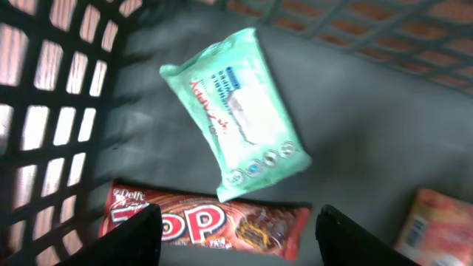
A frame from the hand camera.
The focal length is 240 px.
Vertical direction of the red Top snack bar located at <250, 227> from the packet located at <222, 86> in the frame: down
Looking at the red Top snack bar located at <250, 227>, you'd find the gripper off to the left in this shot.
